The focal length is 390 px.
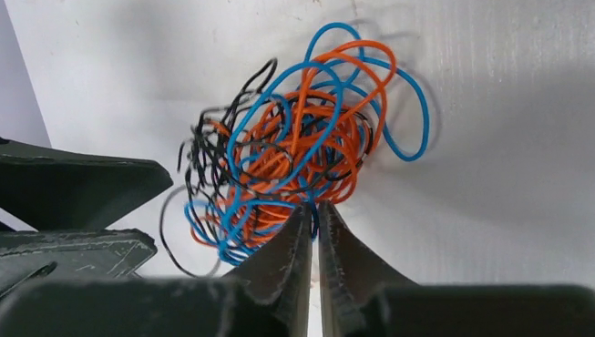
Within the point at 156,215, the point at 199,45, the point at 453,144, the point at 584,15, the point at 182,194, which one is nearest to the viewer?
the point at 584,15

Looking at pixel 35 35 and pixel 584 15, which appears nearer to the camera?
pixel 584 15

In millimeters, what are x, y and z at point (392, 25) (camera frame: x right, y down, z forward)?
(32, -49, 132)

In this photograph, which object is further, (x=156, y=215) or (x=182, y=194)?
(x=156, y=215)

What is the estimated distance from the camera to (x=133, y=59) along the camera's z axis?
295 millimetres

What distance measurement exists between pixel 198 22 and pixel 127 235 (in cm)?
12.1

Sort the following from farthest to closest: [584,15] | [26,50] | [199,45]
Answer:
[26,50], [199,45], [584,15]

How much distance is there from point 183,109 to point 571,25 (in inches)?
8.59

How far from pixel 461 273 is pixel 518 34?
8.4 cm

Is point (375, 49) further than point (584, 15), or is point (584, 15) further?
point (375, 49)

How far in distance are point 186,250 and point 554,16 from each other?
0.982 ft

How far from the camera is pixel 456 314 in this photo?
0.030m

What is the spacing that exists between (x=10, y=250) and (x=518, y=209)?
0.586 ft

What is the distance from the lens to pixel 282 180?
0.158 m

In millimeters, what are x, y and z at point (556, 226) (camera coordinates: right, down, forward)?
(77, 17, 113)

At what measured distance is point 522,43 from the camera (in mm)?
105

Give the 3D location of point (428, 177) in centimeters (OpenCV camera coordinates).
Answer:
(4.7, 0.3, 14.0)

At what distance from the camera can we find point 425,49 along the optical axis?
4.97 inches

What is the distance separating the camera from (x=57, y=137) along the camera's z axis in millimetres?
563

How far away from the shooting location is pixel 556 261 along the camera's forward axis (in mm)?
116

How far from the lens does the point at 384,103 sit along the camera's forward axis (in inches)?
5.47

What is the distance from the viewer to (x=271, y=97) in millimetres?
168
